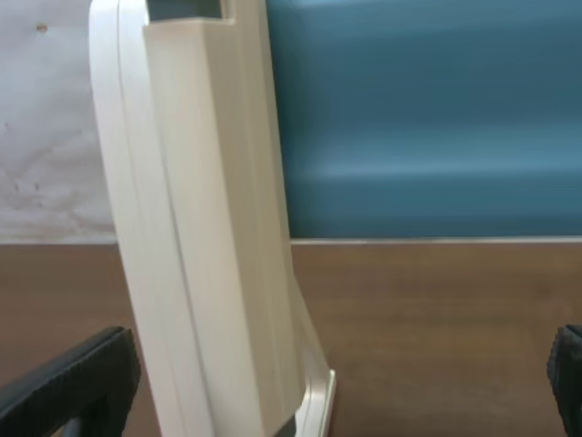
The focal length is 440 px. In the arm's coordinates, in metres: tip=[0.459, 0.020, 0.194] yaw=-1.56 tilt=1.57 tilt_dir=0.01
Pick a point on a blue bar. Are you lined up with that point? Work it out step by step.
Blue bar: pixel (529, 96)
Where the gripper would land, going straight down: below the picture
Gap right in the picture ≈ 0.056 m
Gap up in the picture ≈ 0.050 m
Picture right, in the arm's axes = (cos(yaw), sin(yaw)) = (cos(-1.56), sin(-1.56)) = (0.011, -1.000)
Picture up, in the arm's axes = (-sin(yaw), cos(yaw)) = (1.000, 0.011)
Move = gap right × picture right + gap up × picture up = 0.056 × (0.011, -1.000) + 0.050 × (1.000, 0.011) = (0.051, -0.055) m
Goal = tip + move = (0.459, 0.020) + (0.051, -0.055) = (0.510, -0.035) m
Length of the move = √(0.051² + (-0.055)²) = 0.075 m
Lined up (within 0.02 m)? 0.075 ≥ 0.02, so no
